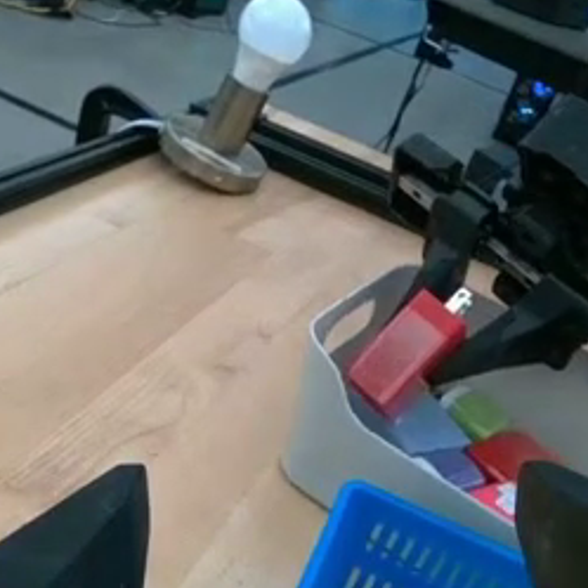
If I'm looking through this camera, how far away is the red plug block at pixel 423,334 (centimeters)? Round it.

approximately 37 centimetres

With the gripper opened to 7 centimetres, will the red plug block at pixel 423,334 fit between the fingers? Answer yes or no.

yes

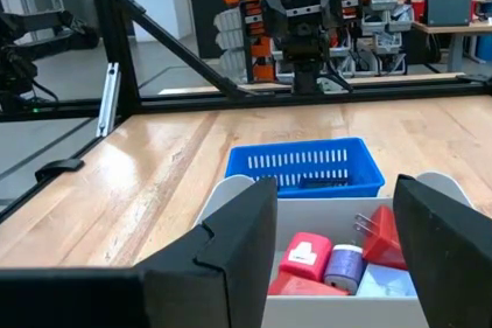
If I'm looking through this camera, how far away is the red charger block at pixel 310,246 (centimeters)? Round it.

approximately 30 centimetres

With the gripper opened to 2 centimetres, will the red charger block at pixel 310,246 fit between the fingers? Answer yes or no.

no

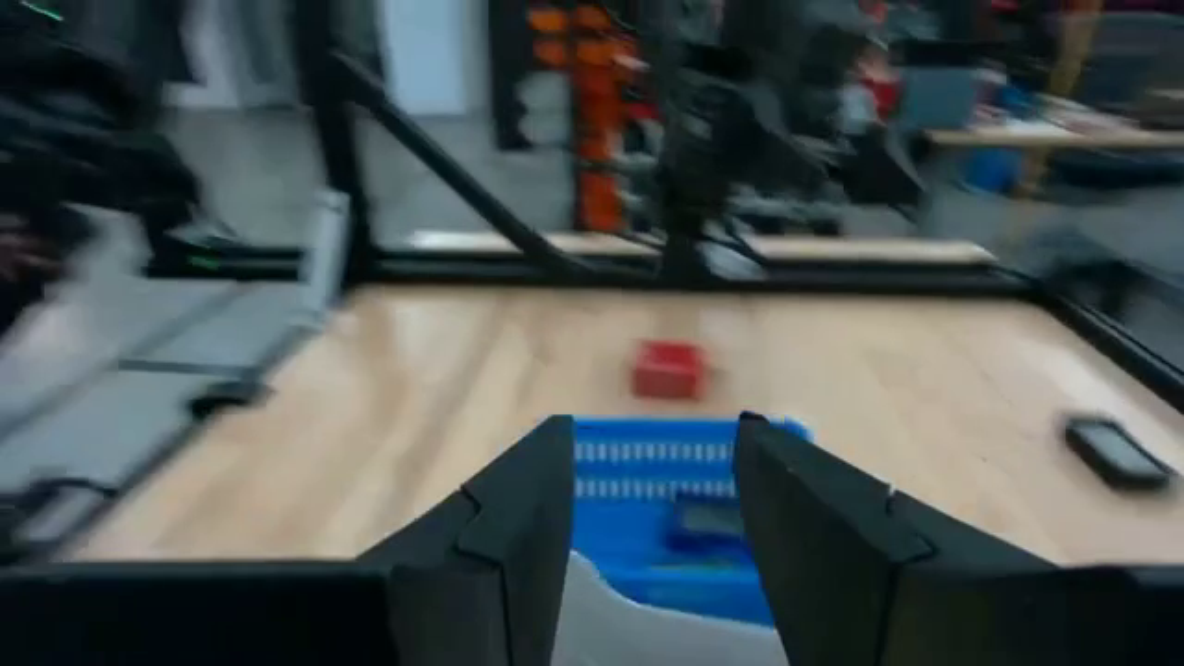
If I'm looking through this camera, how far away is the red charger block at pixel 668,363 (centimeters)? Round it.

approximately 45 centimetres

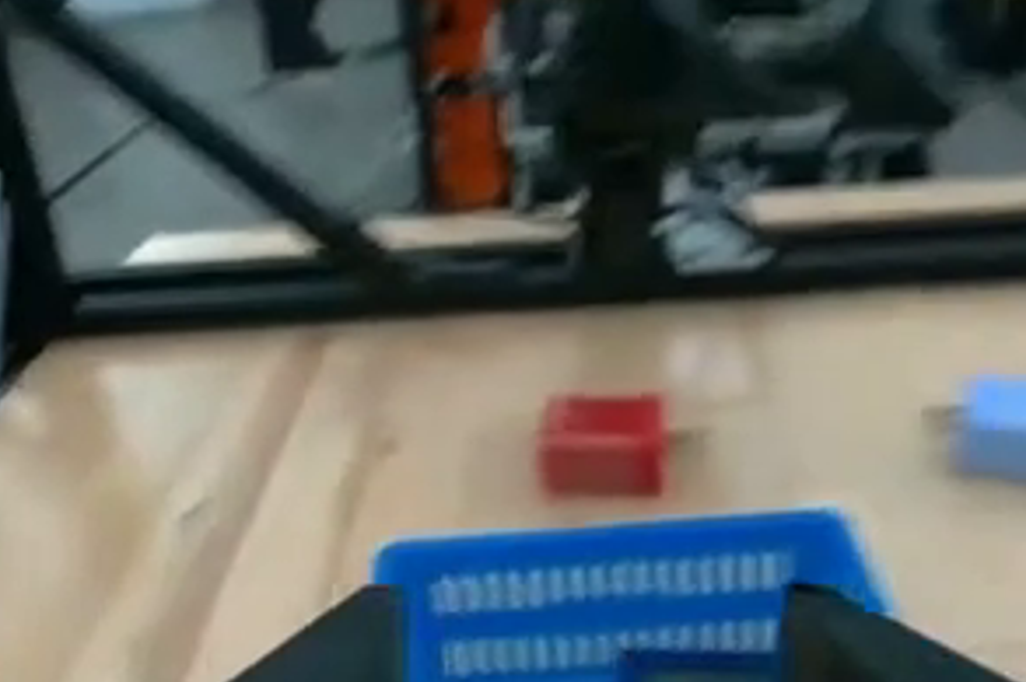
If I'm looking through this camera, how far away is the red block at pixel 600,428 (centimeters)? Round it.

approximately 48 centimetres

